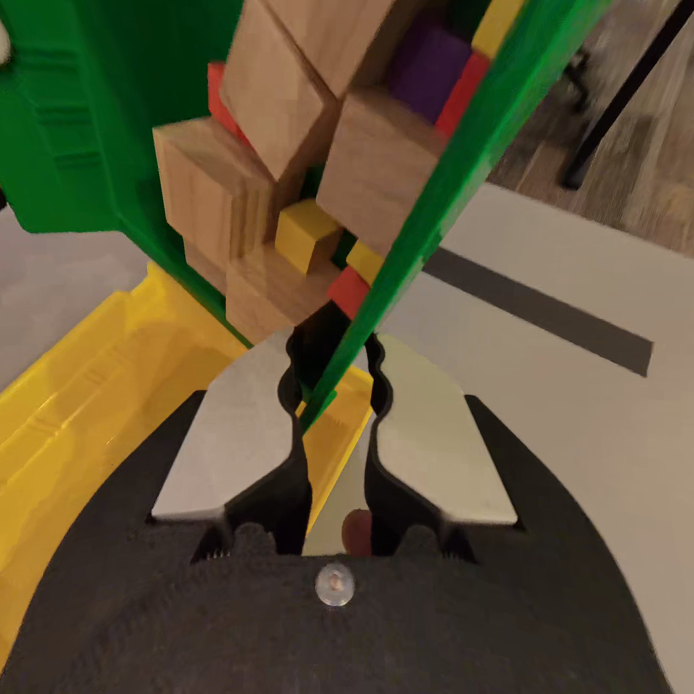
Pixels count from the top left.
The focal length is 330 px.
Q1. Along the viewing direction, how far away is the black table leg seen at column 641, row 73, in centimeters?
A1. 131.7 cm from the camera.

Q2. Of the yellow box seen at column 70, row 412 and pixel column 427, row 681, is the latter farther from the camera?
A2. No.

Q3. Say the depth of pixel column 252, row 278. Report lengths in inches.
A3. Approximately 5.3 in.

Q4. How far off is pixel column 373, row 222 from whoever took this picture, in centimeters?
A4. It's roughly 11.5 cm from the lens.

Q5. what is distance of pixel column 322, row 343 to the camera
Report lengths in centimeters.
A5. 14.8 cm.

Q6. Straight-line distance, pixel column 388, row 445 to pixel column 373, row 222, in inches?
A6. 3.0 in

